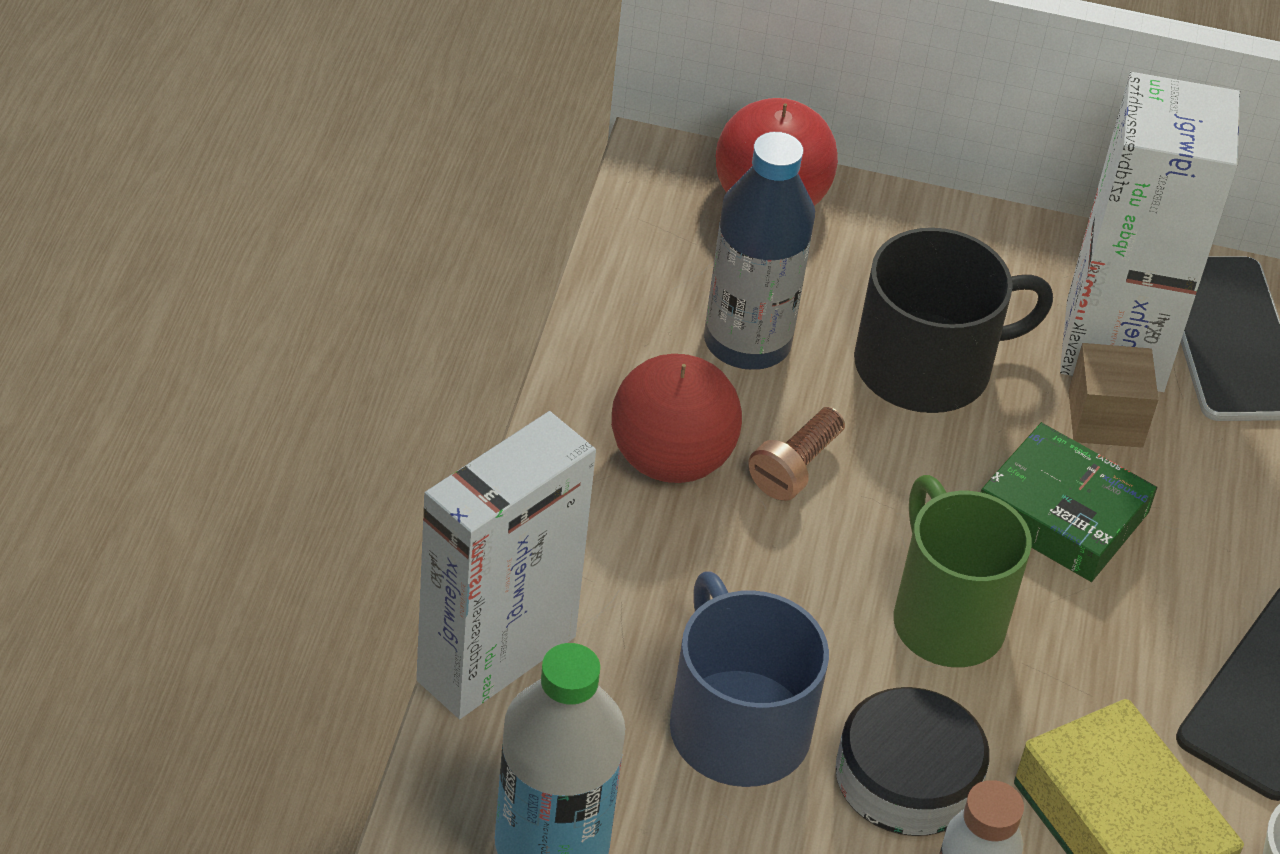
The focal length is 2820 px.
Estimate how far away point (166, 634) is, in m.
2.521
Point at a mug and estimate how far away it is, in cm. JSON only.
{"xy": [940, 294], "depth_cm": 186.9}
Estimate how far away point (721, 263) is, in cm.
179.2
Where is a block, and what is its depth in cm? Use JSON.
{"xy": [1113, 395], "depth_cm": 178.9}
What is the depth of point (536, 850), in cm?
151.7
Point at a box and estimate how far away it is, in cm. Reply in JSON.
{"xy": [1153, 219], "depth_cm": 175.1}
